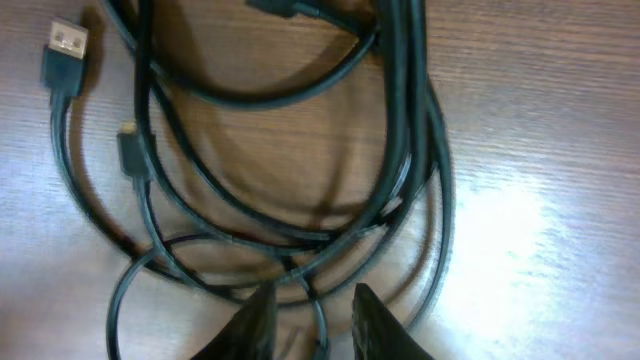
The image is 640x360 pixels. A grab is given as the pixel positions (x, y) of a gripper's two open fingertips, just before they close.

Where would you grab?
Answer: [[97, 282], [200, 242]]

